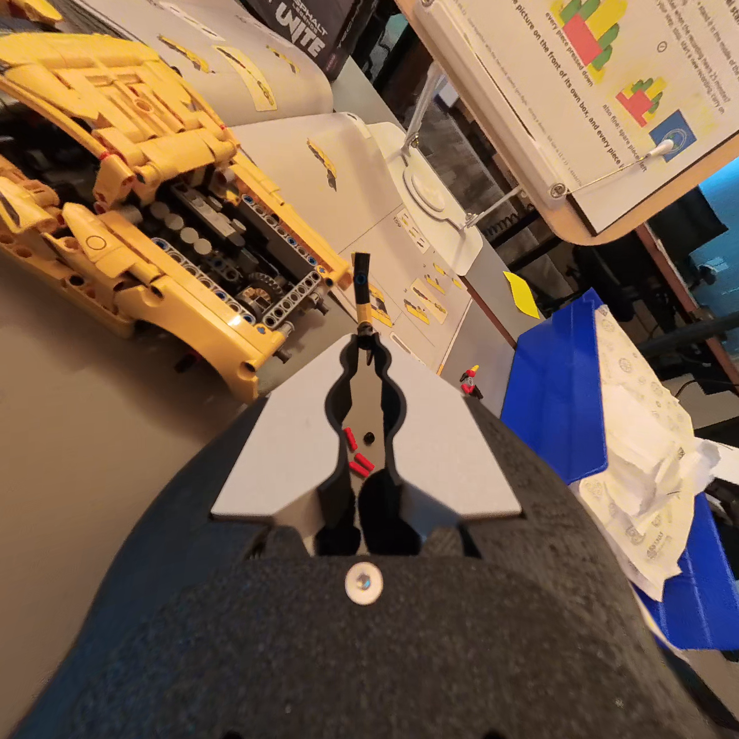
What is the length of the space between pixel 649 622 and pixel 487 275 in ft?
1.340

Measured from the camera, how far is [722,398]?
105.47 inches

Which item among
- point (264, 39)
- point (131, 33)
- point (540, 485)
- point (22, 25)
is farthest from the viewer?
point (264, 39)

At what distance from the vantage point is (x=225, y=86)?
8.96 inches

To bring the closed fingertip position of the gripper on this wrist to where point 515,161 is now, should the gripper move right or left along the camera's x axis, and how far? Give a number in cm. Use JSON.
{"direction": "right", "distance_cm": 13.9}

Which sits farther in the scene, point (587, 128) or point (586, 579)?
point (587, 128)

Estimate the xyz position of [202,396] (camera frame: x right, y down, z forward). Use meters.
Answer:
(-0.090, 0.015, 0.167)

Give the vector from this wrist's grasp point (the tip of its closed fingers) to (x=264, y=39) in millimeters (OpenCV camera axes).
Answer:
(-98, -294, 139)

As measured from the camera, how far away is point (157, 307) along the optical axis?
13.0cm

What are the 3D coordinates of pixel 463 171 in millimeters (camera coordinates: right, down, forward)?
(840, -1778, 2779)

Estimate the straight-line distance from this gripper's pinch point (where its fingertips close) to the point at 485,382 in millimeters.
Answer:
237

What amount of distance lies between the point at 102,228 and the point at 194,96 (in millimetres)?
86

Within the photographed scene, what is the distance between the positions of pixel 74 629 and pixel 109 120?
19.0cm

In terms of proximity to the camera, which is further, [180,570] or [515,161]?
[515,161]

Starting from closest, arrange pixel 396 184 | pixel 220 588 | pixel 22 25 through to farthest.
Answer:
1. pixel 220 588
2. pixel 22 25
3. pixel 396 184

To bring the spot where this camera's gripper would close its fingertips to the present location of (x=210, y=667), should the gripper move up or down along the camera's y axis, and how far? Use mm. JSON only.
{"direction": "down", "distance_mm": 55}

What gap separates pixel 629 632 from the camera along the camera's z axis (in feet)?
0.155

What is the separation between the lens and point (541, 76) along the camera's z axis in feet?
0.874

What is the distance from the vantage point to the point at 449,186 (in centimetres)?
242.0

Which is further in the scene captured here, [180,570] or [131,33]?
[131,33]

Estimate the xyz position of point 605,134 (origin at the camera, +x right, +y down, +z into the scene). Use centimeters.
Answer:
(20.8, -20.7, 27.3)

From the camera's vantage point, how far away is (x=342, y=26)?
1.068 ft

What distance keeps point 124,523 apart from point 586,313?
0.430 metres

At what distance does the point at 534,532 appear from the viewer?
0.060m

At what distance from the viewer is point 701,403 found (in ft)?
9.590

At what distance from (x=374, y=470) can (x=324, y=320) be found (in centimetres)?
11.7

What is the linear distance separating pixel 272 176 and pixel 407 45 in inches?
55.12
